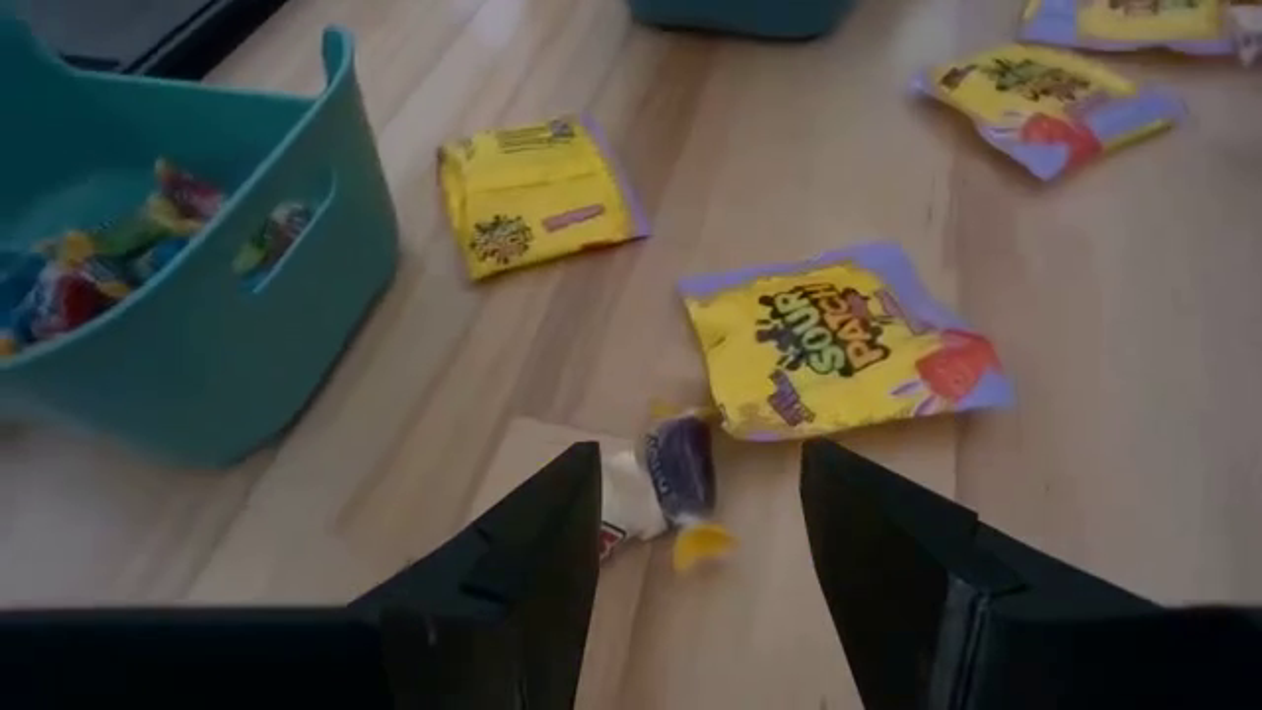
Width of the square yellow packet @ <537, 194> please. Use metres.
The real-world width of the square yellow packet @ <537, 194> is close to 0.071 metres.
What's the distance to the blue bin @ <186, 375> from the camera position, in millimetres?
The blue bin @ <186, 375> sits 163 millimetres from the camera.
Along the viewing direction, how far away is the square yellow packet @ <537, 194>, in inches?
The square yellow packet @ <537, 194> sits 9.9 inches from the camera.
